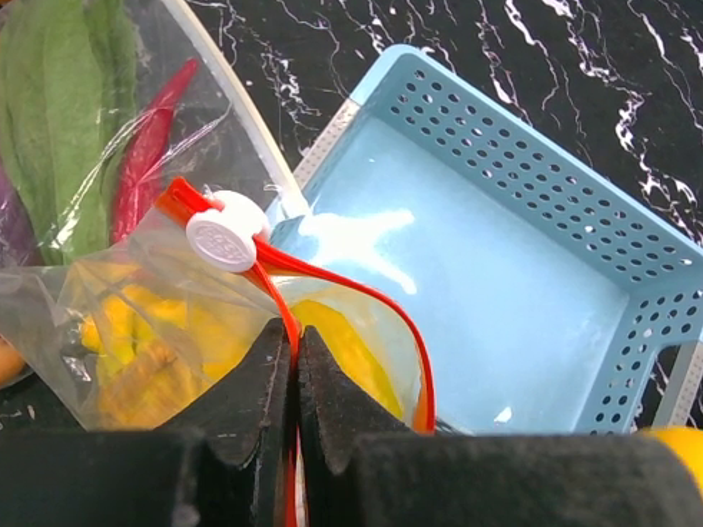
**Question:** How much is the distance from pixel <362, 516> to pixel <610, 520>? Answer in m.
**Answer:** 0.013

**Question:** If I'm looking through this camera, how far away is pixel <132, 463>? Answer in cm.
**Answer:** 3.1

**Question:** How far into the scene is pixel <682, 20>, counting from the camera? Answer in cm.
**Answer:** 60.3

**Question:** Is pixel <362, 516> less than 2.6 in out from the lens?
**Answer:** yep

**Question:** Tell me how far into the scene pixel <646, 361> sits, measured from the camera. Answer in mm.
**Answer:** 426

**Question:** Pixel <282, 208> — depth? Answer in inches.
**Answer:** 13.1

